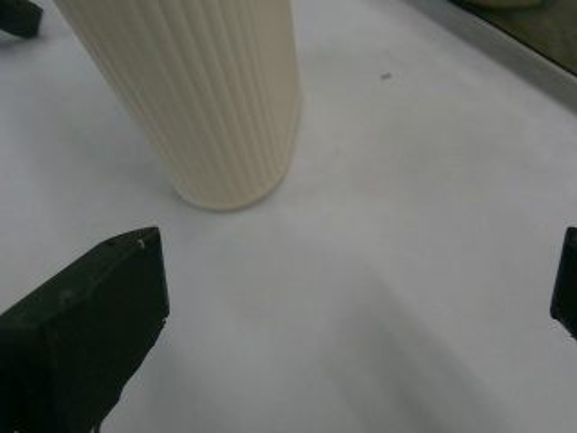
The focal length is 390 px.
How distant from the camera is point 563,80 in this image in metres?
0.19

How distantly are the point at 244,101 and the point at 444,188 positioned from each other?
0.312ft

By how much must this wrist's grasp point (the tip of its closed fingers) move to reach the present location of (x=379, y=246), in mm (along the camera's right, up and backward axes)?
(19, -6, -49)

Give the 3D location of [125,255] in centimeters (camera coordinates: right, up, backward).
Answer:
(-2.9, -0.7, -7.3)

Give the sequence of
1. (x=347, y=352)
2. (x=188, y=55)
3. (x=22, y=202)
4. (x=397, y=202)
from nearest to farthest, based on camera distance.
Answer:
(x=188, y=55) < (x=347, y=352) < (x=397, y=202) < (x=22, y=202)

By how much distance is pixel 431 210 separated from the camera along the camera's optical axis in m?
0.17

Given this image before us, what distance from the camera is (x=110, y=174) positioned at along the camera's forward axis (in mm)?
198

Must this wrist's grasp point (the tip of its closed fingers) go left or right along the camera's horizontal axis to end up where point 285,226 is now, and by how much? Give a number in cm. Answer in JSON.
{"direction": "left", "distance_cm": 2.0}

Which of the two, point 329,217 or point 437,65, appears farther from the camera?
point 437,65

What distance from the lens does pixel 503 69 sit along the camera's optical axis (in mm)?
203

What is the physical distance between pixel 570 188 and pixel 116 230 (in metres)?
0.20

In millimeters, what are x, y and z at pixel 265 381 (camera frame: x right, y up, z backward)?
(-8, -59, -140)

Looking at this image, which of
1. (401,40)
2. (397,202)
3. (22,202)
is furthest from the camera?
(401,40)

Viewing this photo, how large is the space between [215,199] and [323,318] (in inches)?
2.70

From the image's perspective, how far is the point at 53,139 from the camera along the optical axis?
0.21 meters

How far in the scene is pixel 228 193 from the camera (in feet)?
0.56

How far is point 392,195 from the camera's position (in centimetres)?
17.2

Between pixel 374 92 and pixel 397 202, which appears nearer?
pixel 397 202

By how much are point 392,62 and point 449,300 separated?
0.14m

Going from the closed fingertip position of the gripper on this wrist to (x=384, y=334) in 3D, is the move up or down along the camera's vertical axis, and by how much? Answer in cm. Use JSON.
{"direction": "down", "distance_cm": 3.7}

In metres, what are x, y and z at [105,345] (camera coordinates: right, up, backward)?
(-0.030, -0.021, -0.068)

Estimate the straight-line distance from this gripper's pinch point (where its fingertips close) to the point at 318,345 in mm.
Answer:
53

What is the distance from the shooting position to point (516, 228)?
0.16 meters

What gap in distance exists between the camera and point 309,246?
16.5 cm

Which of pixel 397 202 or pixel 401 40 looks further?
pixel 401 40

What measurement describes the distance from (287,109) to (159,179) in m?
0.07
